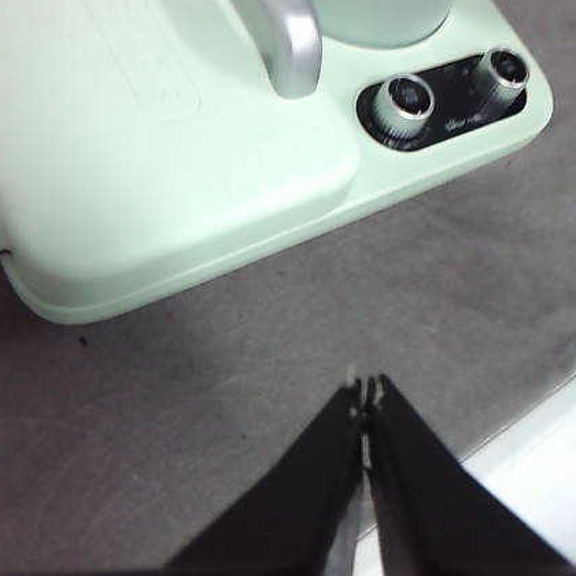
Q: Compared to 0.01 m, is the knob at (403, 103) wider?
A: Yes
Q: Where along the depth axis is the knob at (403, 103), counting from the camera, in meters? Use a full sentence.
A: The knob at (403, 103) appears at a camera distance of 0.35 m.
